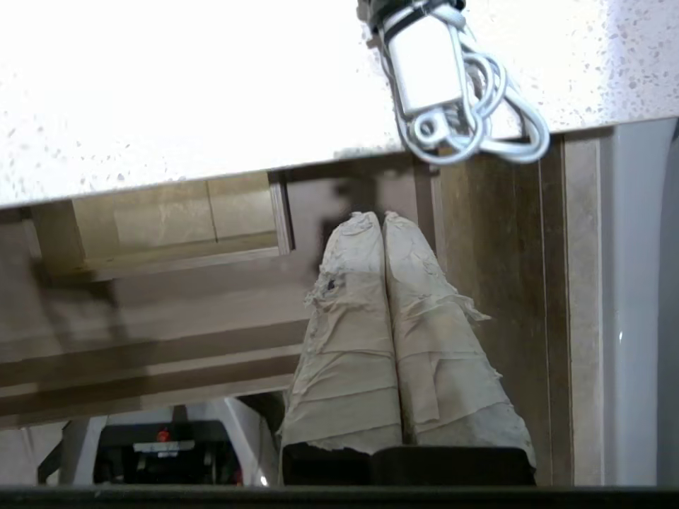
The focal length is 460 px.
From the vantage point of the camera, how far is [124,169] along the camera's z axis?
0.296m

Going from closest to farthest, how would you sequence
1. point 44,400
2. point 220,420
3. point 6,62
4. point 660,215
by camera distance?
point 6,62
point 660,215
point 44,400
point 220,420

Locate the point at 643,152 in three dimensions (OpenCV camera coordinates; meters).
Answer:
(0.387, -0.131, 0.579)

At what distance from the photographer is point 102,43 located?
284mm

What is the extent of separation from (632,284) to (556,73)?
42.4cm

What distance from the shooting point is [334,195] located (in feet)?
2.919

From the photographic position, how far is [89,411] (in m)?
0.730

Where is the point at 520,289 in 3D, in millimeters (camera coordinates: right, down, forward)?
(303, 59, 768)

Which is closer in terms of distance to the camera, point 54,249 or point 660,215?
point 660,215

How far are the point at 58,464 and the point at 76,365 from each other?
0.327m

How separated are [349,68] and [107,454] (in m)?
1.041

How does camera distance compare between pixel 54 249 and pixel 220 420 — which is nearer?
pixel 54 249

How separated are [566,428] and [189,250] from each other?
68.4 centimetres

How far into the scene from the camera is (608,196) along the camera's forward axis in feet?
1.939

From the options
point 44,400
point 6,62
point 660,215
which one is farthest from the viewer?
point 44,400

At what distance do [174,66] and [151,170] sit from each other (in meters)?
0.067

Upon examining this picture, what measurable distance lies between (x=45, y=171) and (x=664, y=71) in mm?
416

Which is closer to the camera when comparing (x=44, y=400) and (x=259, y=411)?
(x=44, y=400)

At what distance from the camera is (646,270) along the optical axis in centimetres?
60.5

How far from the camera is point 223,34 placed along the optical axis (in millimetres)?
288

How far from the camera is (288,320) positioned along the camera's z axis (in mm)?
931

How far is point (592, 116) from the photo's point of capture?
309mm

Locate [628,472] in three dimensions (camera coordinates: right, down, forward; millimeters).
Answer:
(427, 323, 669)
